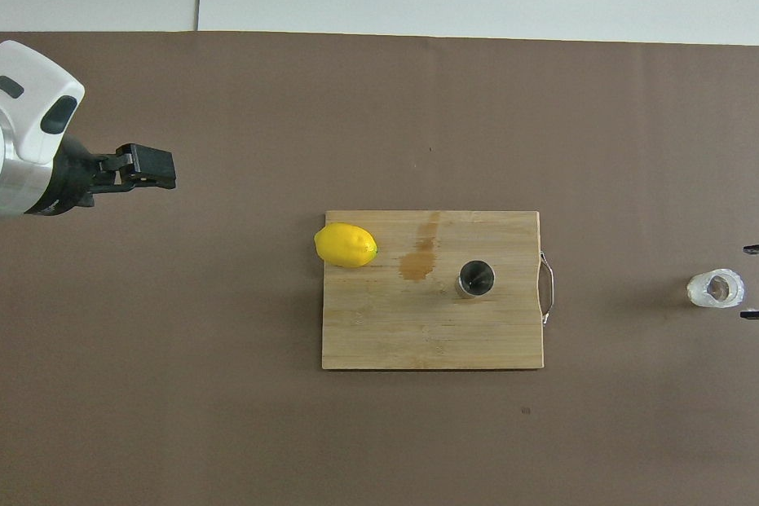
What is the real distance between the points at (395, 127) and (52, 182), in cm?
55.0
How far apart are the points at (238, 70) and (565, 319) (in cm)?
66.8
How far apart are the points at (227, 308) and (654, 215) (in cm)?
68.7
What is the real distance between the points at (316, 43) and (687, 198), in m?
0.655
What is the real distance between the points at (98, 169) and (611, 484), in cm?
78.5
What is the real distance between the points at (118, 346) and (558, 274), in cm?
68.7
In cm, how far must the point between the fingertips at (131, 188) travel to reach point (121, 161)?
11.4
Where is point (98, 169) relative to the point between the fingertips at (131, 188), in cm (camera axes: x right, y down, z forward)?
2.9, -0.4, -11.1
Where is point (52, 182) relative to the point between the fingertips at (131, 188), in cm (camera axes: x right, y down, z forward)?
2.3, 1.3, -16.1
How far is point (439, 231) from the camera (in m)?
0.867
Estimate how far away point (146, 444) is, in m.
0.825
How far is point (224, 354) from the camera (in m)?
0.855
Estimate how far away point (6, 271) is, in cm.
86.2
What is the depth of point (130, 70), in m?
0.926
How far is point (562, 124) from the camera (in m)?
0.920
